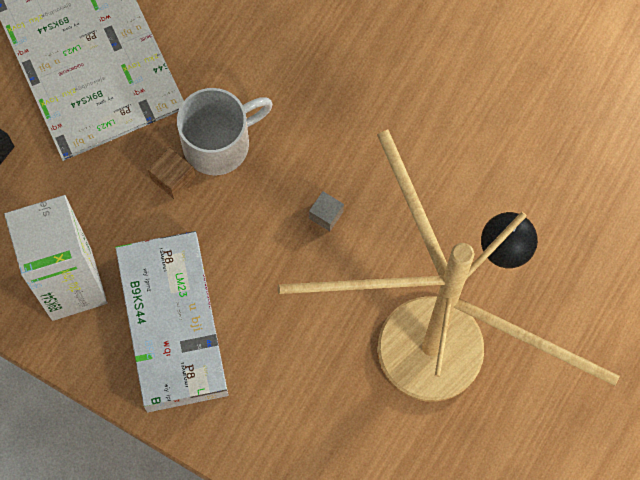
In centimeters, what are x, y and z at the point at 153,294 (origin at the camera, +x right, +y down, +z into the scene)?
(-18.7, 6.1, 169.1)

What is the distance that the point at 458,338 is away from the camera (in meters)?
1.703

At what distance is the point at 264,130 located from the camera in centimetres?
179.1

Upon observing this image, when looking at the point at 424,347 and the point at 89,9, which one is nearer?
the point at 424,347

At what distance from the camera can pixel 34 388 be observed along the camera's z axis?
2.541m

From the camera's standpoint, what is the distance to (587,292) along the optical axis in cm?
173.5

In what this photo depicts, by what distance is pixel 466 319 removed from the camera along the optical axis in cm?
171.0

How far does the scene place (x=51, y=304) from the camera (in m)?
1.661

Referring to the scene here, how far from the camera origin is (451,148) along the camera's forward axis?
1.786m

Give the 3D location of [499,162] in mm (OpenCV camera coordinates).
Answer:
(213, -92, 1781)

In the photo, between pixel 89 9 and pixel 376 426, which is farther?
pixel 89 9

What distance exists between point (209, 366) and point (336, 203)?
0.240 meters

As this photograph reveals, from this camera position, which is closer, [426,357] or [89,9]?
[426,357]

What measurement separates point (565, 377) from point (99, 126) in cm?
61.7

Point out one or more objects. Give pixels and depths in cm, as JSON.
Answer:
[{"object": "cube", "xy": [171, 172], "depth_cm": 173.5}, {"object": "box", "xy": [171, 322], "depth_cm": 168.1}]

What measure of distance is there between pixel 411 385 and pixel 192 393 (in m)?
0.245

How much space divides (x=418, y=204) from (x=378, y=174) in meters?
0.331

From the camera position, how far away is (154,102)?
179.1cm
